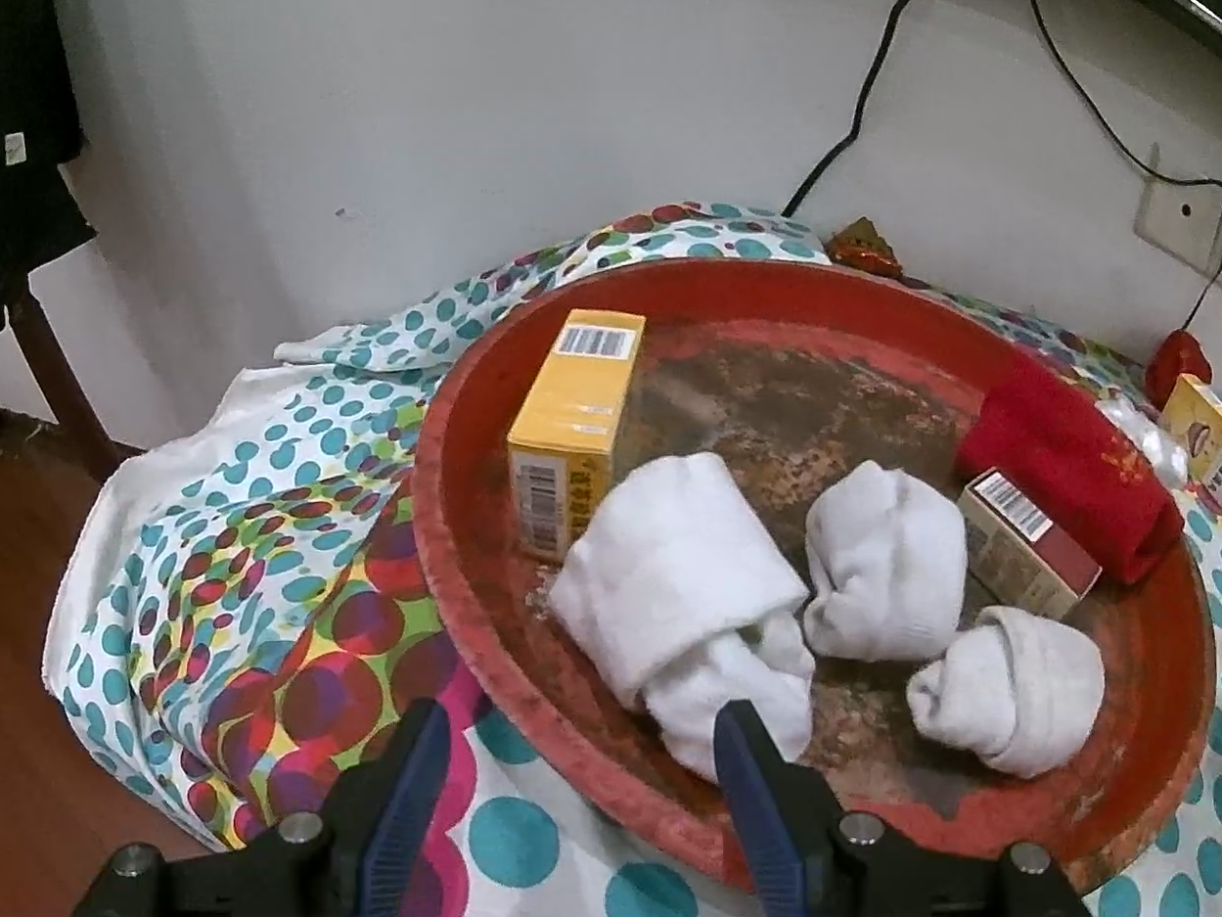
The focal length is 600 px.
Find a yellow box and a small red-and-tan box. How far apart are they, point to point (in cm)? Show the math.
Yellow box: pixel (576, 423), depth: about 17.2 cm
Small red-and-tan box: pixel (1026, 545), depth: about 17.0 cm
Gap in the image plane: about 16.3 cm
Depth gap = 17.2 - 17.0 = 0.2 cm
Total distance = sqrt(gap in the image plane^2 + depth gap^2) = sqrt(16.3^2 + 0.2^2) = 16.3 cm
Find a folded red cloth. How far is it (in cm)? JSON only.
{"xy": [1070, 481], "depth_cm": 18.6}
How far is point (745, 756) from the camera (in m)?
0.097
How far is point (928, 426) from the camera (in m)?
0.259
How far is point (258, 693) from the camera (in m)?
0.185
